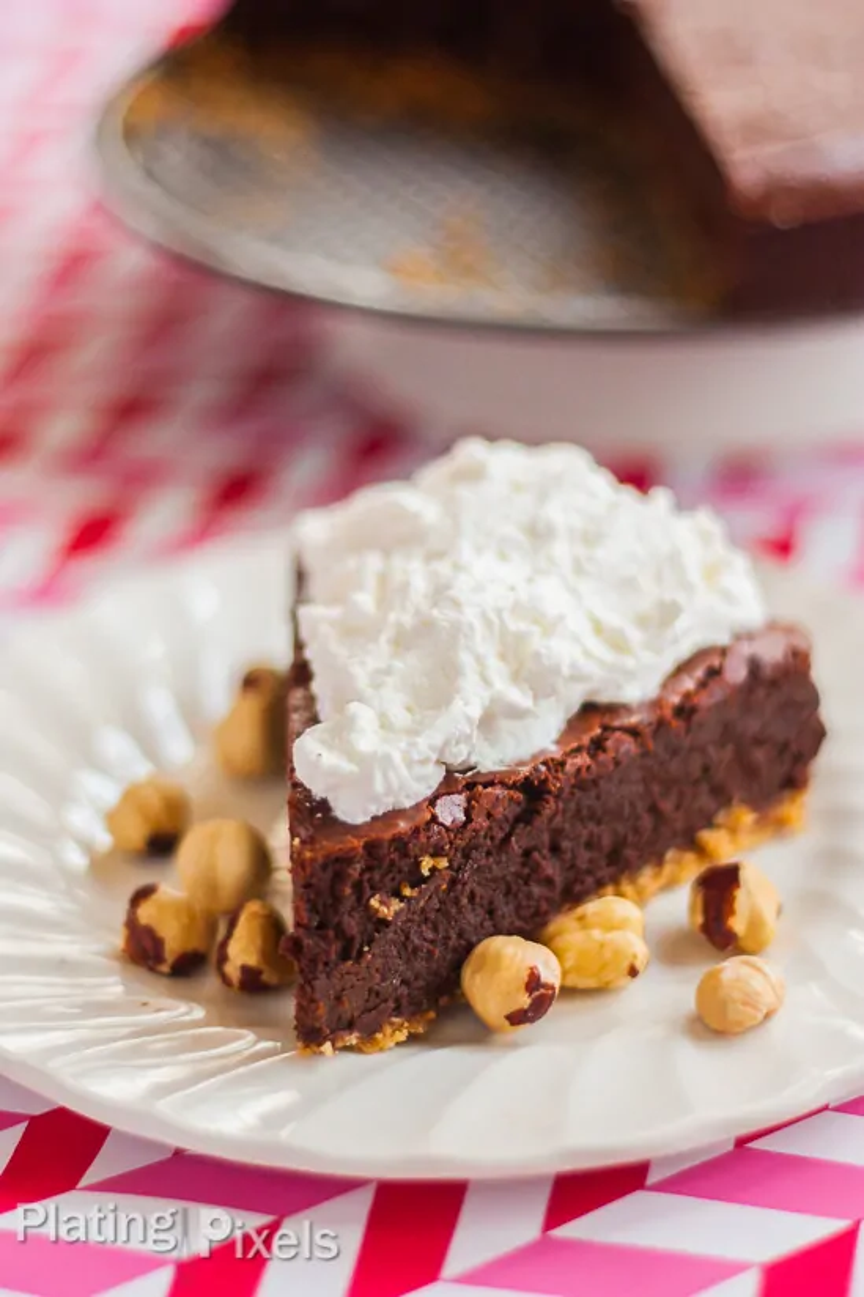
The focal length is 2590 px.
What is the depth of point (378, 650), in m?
0.360
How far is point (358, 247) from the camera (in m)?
0.505
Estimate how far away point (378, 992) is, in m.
0.347
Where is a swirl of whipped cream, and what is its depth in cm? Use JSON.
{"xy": [496, 616], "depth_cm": 36.0}
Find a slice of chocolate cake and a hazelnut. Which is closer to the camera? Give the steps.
Slice of chocolate cake: at (482, 707), depth ~ 35.1 cm
Hazelnut: at (254, 727), depth ~ 39.8 cm
Comparison: 35.1 < 39.8
Closer: slice of chocolate cake
